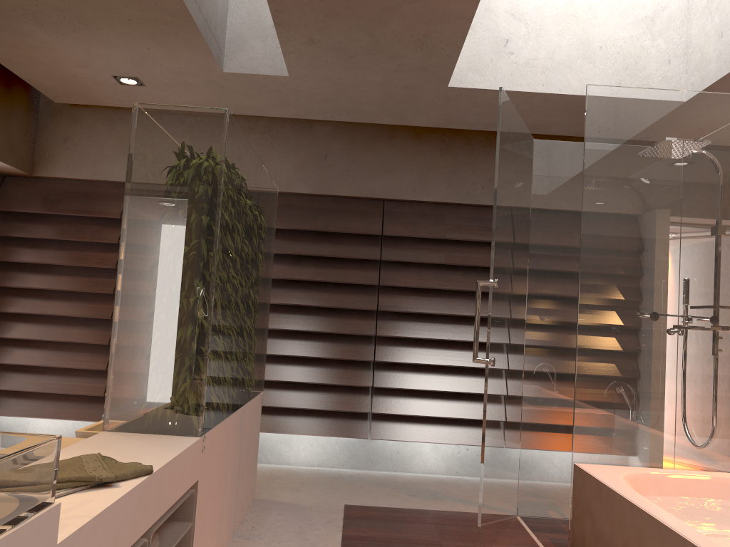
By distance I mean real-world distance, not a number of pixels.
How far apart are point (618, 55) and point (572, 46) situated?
282mm

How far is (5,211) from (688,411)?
15.7ft

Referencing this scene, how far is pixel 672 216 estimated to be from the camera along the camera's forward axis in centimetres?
285

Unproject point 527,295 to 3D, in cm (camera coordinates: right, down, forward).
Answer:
(95, 13, 370)

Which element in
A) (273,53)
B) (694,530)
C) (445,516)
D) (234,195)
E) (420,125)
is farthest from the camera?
(420,125)

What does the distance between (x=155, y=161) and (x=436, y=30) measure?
1.57 meters

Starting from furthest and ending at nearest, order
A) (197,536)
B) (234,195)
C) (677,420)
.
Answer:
1. (677,420)
2. (234,195)
3. (197,536)

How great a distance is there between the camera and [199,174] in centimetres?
232

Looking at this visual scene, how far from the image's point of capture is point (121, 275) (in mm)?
2287

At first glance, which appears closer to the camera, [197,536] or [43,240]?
[197,536]

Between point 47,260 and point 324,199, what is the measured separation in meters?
2.12

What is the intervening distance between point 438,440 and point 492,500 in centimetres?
160

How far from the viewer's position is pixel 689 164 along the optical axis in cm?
286

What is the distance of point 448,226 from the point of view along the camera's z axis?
189 inches

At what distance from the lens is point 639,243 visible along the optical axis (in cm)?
284

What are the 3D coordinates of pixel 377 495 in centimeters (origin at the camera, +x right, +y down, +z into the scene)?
(8, 136, 386)

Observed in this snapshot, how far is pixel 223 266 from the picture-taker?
7.96 ft

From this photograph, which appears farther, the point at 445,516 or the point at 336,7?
the point at 445,516

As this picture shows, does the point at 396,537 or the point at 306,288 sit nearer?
the point at 396,537

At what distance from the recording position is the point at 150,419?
88.6 inches

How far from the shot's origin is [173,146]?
7.63 feet

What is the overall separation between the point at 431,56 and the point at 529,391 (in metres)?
1.96

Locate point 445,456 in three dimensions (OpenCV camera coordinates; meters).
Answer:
(0.61, 1.39, 4.80)
